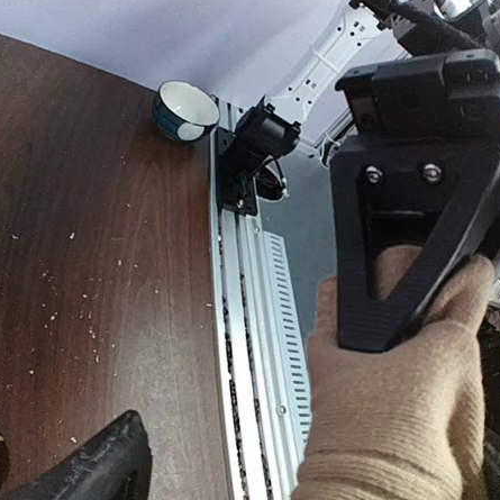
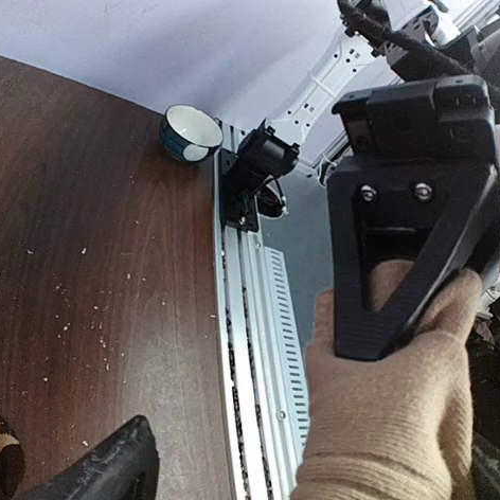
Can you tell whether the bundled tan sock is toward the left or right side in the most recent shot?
Right.

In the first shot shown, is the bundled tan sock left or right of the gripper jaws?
Right.

